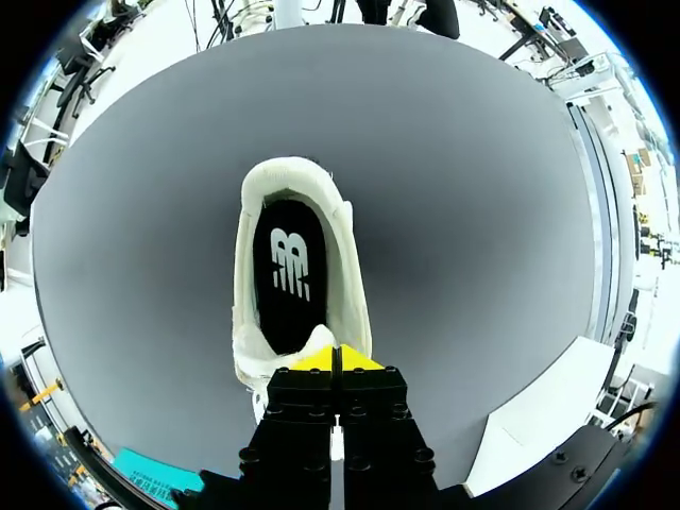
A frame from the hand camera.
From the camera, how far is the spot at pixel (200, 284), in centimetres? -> 20.3
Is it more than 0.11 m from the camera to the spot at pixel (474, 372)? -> yes
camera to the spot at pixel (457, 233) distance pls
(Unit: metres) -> 0.231
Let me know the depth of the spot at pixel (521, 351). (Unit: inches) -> 10.2
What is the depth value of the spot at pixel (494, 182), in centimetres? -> 23.6
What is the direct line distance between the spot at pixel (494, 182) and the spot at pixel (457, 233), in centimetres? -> 10.5
